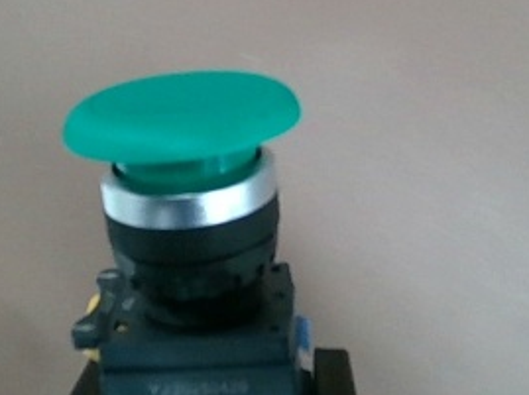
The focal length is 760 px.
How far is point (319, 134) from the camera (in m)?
0.390
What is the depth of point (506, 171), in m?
0.376
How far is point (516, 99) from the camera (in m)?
0.381
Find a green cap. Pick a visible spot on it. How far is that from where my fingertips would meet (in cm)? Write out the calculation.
Where the fingertips would meet: at (226, 393), depth ≈ 16.4 cm
Green cap: at (181, 120), depth ≈ 12.1 cm
Ahead = object depth - fingertip depth = 12.1 - 16.4 = -4.3 cm
Right of the fingertips ≈ -0.4 cm
Down from the fingertips ≈ -5.9 cm
Straight-line distance = √(ahead² + right² + down²) = √((-4.3)² + (-0.4)² + (-5.9)²) = 7.3 cm
